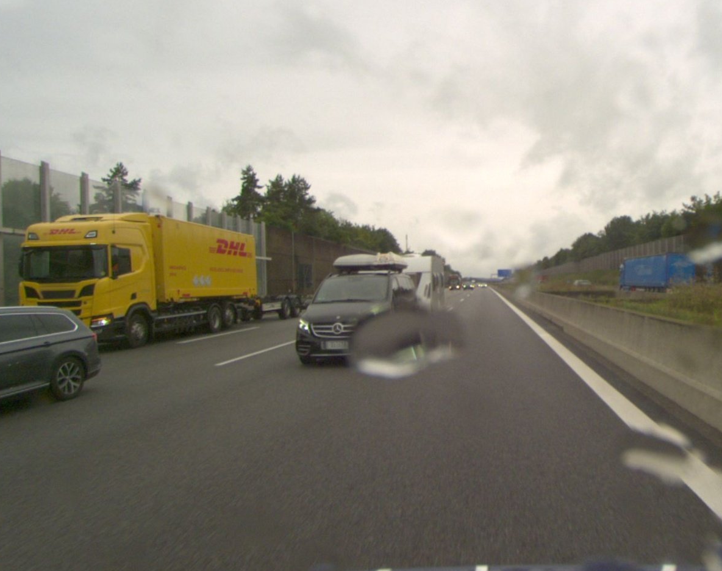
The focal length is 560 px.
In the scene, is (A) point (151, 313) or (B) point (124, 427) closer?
(B) point (124, 427)

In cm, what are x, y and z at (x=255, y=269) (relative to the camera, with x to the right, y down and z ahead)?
(-423, -67, 2611)

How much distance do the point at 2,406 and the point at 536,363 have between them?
8139 millimetres

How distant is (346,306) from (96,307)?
27.4ft

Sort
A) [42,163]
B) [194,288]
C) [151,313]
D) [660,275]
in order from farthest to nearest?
[660,275] → [42,163] → [194,288] → [151,313]

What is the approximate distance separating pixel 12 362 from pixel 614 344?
8964mm

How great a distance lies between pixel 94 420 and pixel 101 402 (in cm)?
133

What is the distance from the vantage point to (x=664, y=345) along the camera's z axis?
6627mm

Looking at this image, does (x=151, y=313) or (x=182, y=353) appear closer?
(x=182, y=353)

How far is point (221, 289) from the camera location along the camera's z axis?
22828mm

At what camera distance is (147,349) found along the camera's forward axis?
1827 cm

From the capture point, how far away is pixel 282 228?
4507cm

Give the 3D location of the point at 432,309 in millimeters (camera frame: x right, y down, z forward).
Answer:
(2358, 740, 16954)

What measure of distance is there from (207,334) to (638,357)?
17030 millimetres

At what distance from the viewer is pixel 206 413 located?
318 inches

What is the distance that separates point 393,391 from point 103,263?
1335 centimetres

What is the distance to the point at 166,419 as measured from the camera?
8045 mm

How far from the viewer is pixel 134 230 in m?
18.0

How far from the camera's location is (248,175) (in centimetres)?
8184

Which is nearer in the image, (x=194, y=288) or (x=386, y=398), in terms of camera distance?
(x=386, y=398)

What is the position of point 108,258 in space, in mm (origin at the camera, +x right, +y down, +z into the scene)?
(-7284, -788, 19024)

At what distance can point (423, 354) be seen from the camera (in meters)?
12.8

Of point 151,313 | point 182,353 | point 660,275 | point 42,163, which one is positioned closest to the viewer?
point 182,353
